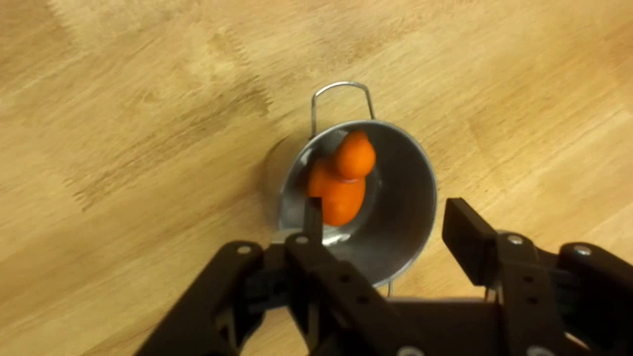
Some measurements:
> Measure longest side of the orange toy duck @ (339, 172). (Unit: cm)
~5.8 cm
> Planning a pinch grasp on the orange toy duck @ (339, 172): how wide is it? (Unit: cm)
~3.3 cm
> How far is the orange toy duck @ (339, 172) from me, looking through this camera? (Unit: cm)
~20.6 cm
